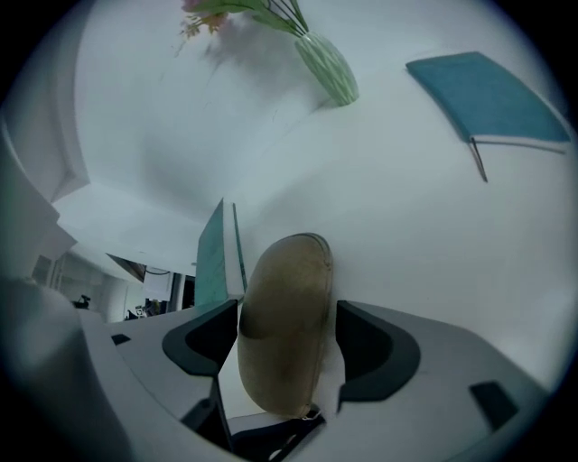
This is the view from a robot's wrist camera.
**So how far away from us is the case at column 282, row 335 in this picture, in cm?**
about 8.2 cm

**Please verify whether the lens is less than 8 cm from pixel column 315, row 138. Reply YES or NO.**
NO

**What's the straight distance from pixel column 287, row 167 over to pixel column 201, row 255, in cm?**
about 28.2 cm

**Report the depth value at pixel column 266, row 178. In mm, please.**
about 259 mm

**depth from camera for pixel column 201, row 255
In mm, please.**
about 301 mm

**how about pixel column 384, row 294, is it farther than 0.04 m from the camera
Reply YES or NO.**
YES

